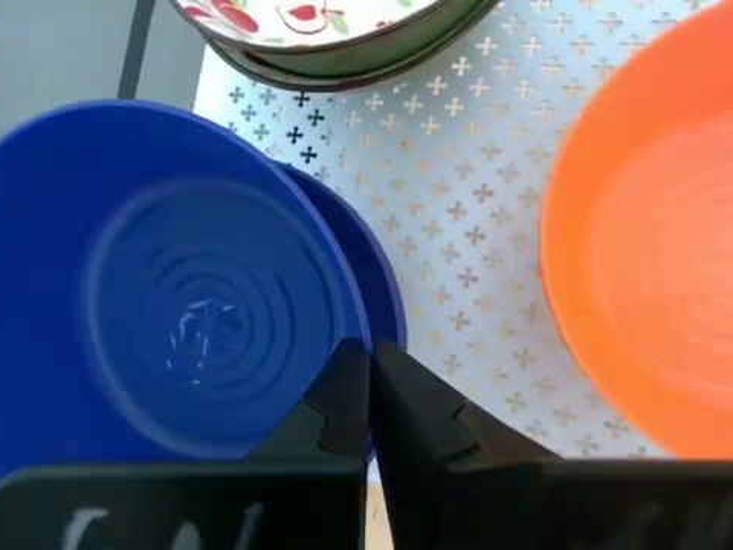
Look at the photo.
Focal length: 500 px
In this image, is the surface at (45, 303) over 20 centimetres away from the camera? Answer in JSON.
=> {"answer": false}
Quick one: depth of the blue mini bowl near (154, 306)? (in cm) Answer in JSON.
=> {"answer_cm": 15.3}
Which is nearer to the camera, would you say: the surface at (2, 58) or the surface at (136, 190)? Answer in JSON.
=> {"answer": "surface at (136, 190)"}
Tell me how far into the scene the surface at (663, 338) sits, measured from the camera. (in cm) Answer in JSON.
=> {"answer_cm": 15.8}
